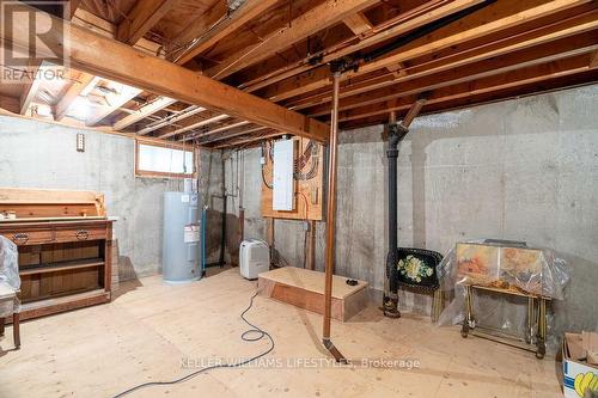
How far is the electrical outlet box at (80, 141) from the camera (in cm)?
372.9
